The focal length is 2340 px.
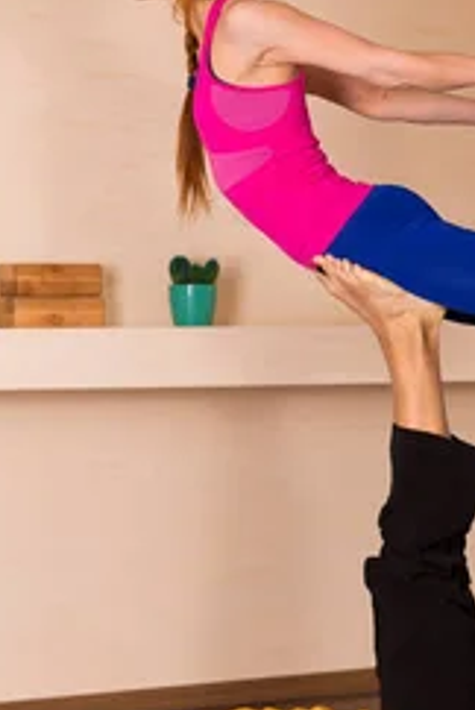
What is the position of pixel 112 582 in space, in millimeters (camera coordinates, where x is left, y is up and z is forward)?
(287, -524, 5453)

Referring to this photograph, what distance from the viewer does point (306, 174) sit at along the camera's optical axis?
4023 mm

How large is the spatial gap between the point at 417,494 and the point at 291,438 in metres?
1.81

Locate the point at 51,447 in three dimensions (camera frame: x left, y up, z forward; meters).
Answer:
(0.43, -0.21, 5.39)

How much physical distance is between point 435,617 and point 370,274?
605 millimetres

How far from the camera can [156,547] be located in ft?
18.1

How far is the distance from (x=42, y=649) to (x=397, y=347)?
1664 mm

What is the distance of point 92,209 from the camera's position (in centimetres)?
541

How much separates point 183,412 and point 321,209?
161 centimetres

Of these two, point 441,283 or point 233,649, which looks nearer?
point 441,283

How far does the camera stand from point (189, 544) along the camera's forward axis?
5.55 meters

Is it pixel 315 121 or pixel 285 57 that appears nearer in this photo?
pixel 285 57

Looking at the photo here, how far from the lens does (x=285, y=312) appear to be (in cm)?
563

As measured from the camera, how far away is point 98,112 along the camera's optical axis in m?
5.43

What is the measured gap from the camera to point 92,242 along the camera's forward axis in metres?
5.41

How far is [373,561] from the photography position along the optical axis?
3.93 meters

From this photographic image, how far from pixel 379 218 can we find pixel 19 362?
3.92 feet

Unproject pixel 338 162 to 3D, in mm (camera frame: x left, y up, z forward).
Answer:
(-248, 472, 5729)

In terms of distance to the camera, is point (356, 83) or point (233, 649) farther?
point (233, 649)

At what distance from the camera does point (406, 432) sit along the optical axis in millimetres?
3959

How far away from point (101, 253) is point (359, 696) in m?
1.26
